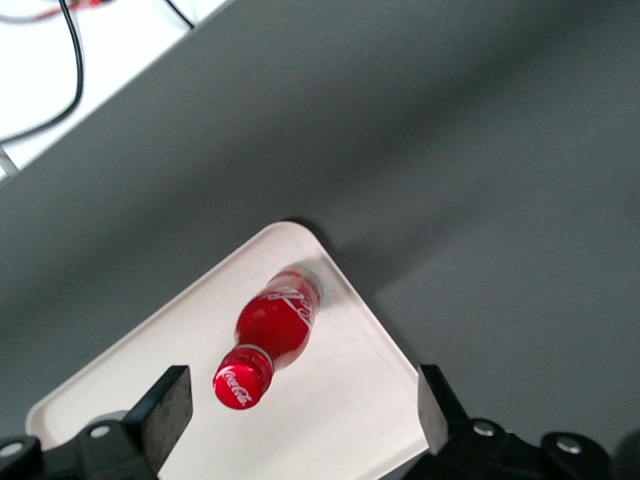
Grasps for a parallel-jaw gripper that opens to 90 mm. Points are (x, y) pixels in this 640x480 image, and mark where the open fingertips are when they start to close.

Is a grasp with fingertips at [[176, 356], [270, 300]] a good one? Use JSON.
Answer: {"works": false, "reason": "slips"}

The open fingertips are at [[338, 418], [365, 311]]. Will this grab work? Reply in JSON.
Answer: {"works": false, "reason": "misses"}

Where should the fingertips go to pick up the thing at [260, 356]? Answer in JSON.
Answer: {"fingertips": [[221, 327], [299, 369]]}

